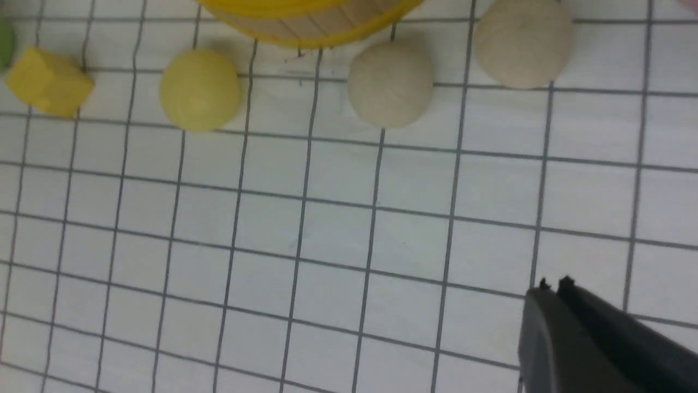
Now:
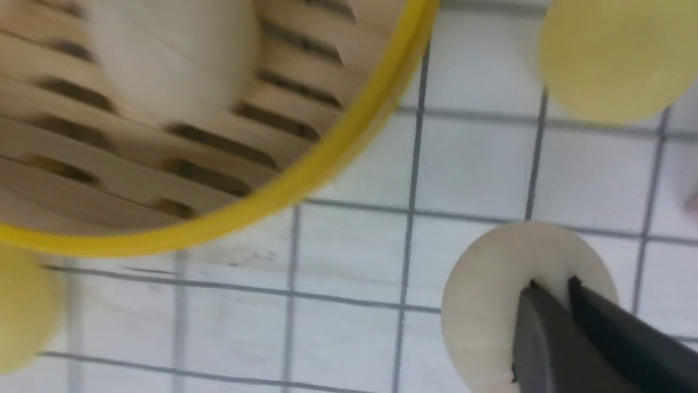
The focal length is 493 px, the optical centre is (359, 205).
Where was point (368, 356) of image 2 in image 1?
[438, 127]
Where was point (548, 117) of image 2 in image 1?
out of view
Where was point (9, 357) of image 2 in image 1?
[215, 114]
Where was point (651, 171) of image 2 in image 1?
out of view
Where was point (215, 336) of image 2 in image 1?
[337, 115]
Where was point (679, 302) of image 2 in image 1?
[675, 77]
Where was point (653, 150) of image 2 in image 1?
out of view
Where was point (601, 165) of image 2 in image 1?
out of view
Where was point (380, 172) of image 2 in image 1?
out of view
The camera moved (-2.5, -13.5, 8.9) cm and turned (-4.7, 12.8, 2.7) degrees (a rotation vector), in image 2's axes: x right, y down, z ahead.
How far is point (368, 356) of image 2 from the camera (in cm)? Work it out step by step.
Same point in image 1: (438, 127)
Lens distortion: small
Without the rotation = (438, 127) rotated by (4.7, -12.8, -2.7) degrees = (323, 85)
Shift in y = 85 - 356 = -271 px
Pixels from centre = 85 - 205 = -120 px
Depth = (focal length · move down - pixels from centre · move ahead) / shift = (493 · (-13.5) - (-120) · 8.9) / (-271) = (-6655.5 - (-1068)) / (-271) = -5587.5 / (-271) = 20.6 cm
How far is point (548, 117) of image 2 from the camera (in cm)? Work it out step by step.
Same point in image 1: out of view, so can't triangulate
Depth ≈ 19.0 cm
